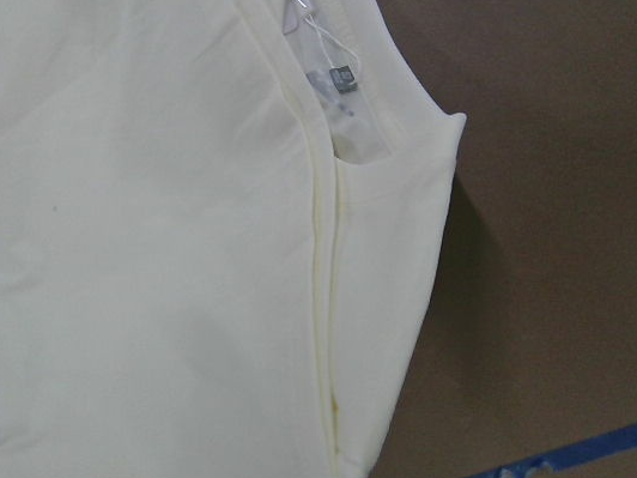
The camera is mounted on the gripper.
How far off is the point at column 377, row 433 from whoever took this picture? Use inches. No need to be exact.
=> 7
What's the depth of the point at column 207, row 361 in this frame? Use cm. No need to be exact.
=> 30
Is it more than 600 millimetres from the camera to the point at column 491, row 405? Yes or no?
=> No.
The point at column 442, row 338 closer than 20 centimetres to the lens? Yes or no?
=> No.
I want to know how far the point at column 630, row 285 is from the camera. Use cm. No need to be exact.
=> 26
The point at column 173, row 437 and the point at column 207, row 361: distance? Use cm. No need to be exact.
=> 5
